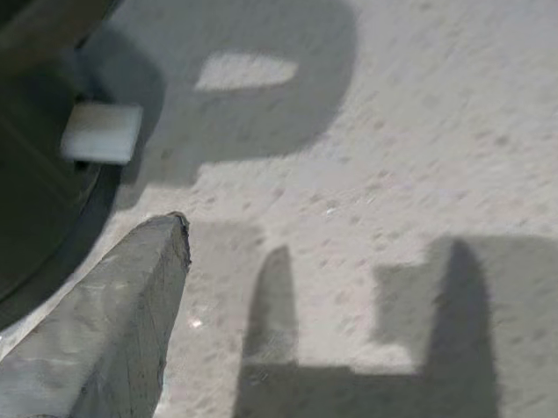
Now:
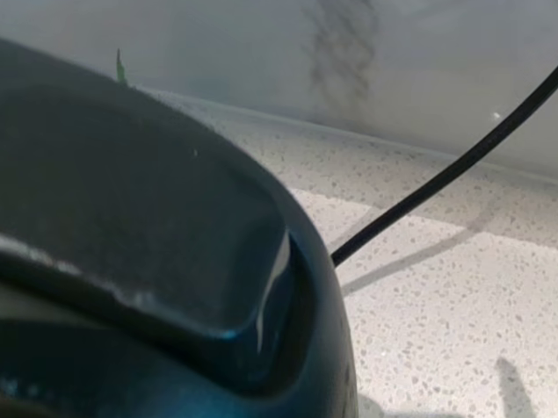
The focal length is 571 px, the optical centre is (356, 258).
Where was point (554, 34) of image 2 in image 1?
out of view
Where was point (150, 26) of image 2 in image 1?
out of view
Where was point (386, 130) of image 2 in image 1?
out of view
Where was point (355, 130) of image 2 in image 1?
out of view
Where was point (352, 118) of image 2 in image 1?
out of view
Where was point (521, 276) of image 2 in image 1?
out of view
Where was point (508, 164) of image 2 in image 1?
out of view
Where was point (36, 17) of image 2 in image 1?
out of view
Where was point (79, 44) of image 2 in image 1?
out of view
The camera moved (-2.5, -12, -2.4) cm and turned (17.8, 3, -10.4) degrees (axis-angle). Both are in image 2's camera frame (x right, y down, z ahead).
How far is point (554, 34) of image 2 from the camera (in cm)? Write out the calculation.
In image 1: out of view, so can't triangulate
Estimated depth ≈ 27.3 cm
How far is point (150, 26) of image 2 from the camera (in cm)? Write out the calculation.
In image 1: out of view, so can't triangulate
Estimated depth ≈ 29.5 cm
